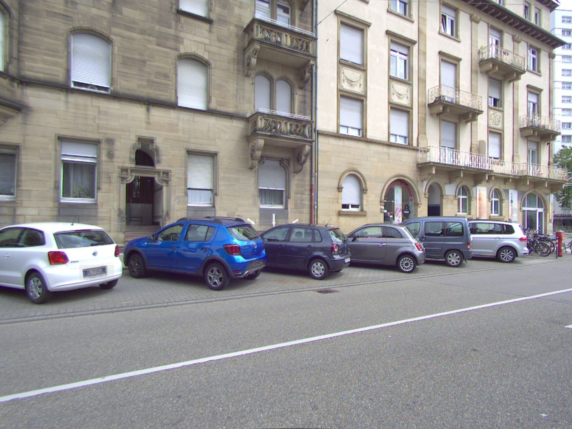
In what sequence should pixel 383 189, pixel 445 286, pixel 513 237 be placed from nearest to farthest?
pixel 445 286 → pixel 513 237 → pixel 383 189

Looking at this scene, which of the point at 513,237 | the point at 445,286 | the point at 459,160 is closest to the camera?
the point at 445,286

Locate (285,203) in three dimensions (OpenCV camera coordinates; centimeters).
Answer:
(-2, -48, 1612)

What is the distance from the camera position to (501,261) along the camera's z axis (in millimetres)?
13481

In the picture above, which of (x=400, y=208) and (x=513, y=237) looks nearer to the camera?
(x=513, y=237)

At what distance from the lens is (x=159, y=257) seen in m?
8.94

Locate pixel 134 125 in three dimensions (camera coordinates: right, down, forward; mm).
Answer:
(-5513, -3124, 13022)

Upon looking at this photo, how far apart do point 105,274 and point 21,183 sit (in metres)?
6.43

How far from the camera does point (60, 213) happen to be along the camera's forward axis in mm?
11891

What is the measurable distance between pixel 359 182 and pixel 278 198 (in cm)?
454

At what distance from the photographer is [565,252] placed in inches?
667

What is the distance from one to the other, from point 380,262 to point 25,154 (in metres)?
12.3

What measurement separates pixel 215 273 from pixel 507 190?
2458cm

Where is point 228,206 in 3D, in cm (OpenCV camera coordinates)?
(-237, -31, 1475)

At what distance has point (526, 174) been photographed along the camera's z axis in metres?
24.6

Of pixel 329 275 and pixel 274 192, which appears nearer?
pixel 329 275

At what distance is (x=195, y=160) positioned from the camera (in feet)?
47.0

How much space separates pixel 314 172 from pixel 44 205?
35.0 ft

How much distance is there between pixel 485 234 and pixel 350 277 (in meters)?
7.81

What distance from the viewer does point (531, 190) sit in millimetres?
27174

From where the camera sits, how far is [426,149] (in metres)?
20.8

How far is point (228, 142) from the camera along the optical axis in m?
14.8

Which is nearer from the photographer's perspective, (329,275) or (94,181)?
(329,275)
